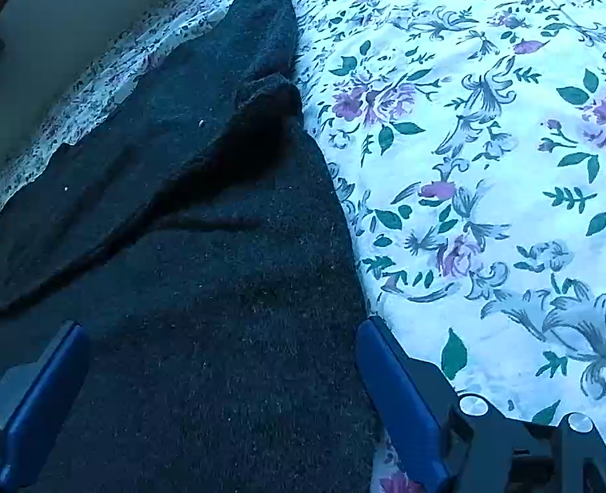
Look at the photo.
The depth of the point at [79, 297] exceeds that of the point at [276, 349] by 9.7 centimeters.
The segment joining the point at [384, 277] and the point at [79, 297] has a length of 20.0 centimeters.
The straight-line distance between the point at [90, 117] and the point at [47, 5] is 35.8 centimeters.
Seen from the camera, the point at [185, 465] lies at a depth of 13.2 centimeters.
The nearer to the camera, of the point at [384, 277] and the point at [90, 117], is the point at [384, 277].
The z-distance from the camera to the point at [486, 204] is 12.7 centimeters.
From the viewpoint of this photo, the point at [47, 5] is 57.3 centimeters away.
